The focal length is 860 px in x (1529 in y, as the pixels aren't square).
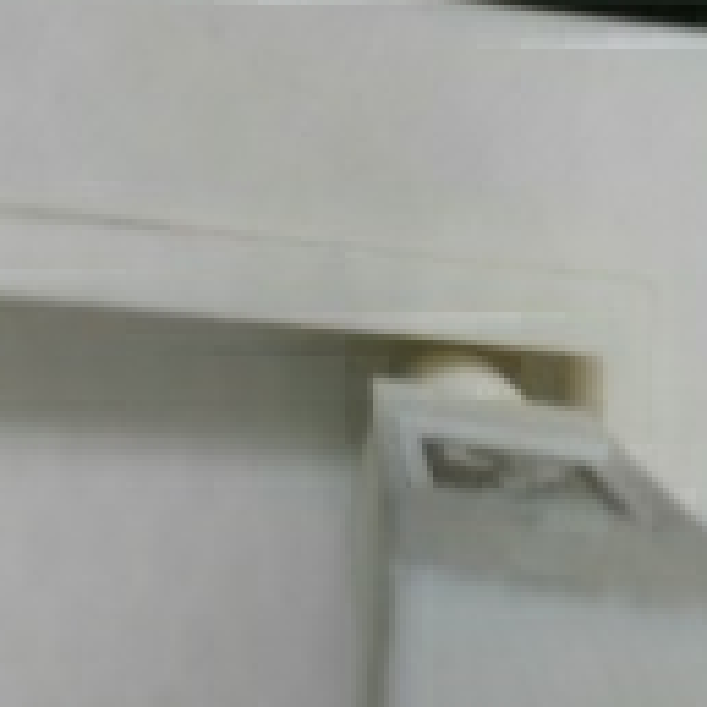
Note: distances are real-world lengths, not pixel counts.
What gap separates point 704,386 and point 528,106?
34mm

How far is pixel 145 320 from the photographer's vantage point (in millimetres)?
144

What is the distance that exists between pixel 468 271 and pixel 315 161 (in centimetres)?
2.3

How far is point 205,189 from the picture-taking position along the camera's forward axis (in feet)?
0.39

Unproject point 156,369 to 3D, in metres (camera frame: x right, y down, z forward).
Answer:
(-0.032, 0.001, 0.145)

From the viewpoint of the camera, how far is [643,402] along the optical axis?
120 millimetres

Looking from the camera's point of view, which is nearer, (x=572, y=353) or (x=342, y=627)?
(x=572, y=353)

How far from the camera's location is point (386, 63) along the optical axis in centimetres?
11.7

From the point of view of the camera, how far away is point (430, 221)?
4.66 inches

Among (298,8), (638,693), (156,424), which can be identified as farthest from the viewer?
(156,424)

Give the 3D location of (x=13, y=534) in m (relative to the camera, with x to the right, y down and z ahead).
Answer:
(-0.054, 0.016, 0.147)

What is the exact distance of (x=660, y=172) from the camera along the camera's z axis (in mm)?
118

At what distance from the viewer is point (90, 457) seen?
0.15 m

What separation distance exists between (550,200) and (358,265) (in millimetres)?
27

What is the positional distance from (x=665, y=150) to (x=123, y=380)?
8.7cm

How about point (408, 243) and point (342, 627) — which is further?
point (342, 627)

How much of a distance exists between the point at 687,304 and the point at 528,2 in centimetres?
4.3

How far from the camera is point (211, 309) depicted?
0.12m

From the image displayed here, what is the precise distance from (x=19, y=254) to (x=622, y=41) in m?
0.08

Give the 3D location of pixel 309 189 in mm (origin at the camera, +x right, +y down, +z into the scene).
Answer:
(-6, -13, 118)

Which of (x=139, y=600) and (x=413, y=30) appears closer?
(x=413, y=30)

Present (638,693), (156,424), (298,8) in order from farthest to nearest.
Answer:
1. (156,424)
2. (298,8)
3. (638,693)

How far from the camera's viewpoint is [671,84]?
0.386 ft
